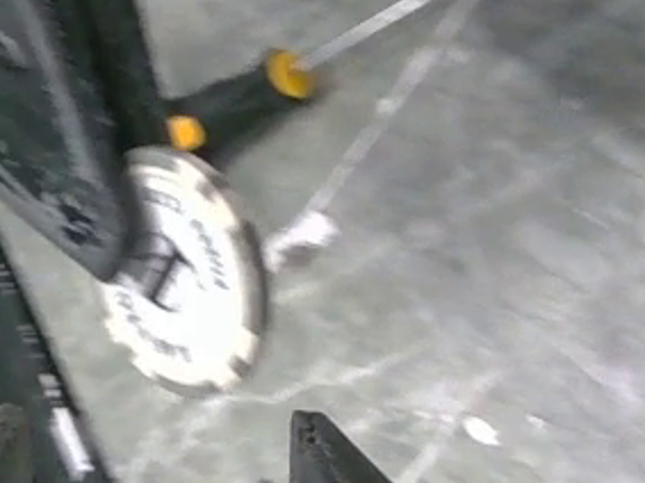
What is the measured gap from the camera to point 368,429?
0.277 metres

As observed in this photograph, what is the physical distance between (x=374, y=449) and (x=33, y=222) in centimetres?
14.4

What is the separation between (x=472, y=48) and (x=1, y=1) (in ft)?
0.476

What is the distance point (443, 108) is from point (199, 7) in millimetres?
112

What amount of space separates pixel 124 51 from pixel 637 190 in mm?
129

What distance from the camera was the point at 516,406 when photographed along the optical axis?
0.810 feet

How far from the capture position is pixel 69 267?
383mm

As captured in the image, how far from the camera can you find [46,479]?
38.1 centimetres

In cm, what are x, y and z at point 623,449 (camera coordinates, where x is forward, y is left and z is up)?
(22.8, -6.6, -4.7)

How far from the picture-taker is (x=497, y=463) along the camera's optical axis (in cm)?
24.8

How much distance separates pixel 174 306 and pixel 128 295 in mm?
10

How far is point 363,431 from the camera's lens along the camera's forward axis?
277mm

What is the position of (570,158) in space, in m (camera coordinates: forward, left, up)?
(0.245, -0.058, 0.019)

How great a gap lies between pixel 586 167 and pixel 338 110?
0.081 metres

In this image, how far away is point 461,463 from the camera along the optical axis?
10.07 inches

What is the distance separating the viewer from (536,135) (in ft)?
0.823

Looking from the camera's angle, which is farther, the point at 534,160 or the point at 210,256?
the point at 534,160

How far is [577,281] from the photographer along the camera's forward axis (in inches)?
9.45

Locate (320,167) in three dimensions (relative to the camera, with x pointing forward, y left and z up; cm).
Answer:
(29.8, 0.2, 2.2)
